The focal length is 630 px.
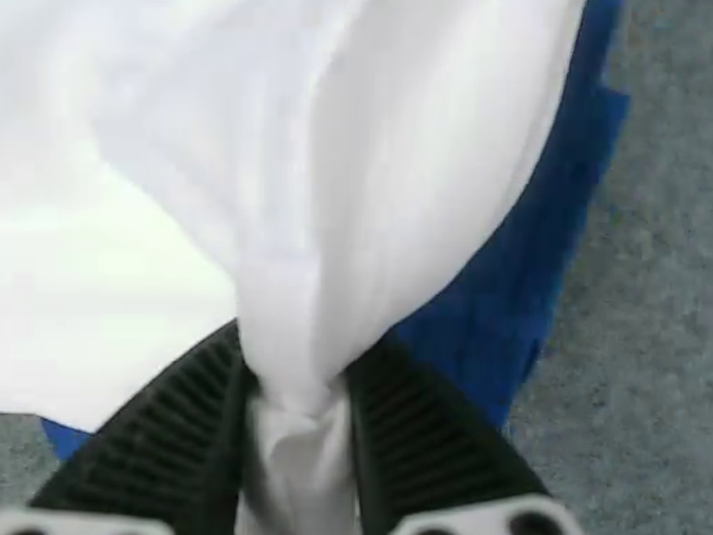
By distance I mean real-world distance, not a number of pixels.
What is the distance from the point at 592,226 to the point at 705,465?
13.3 centimetres

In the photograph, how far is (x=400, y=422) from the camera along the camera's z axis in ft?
0.32

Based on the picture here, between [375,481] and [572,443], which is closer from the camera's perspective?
[375,481]

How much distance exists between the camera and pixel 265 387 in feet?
0.39

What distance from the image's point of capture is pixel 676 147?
0.890 ft

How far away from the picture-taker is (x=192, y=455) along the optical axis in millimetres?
91

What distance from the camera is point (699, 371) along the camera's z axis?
0.30 metres

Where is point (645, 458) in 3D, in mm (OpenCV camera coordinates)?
(134, 88, 301)

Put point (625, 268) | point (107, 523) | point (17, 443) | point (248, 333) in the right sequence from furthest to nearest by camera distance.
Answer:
point (625, 268)
point (17, 443)
point (248, 333)
point (107, 523)

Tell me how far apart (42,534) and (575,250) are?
0.793 ft

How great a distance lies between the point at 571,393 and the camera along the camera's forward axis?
0.942 ft

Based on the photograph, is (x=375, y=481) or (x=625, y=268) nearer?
(x=375, y=481)

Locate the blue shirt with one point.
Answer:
(552, 235)

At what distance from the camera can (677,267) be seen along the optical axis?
0.28m

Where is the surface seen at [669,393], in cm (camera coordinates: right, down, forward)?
(14.3, 5.7, 29.6)

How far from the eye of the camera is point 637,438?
29.8 cm

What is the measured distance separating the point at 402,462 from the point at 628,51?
0.23m

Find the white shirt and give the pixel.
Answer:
(318,169)

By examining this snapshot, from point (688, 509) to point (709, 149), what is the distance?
170 mm
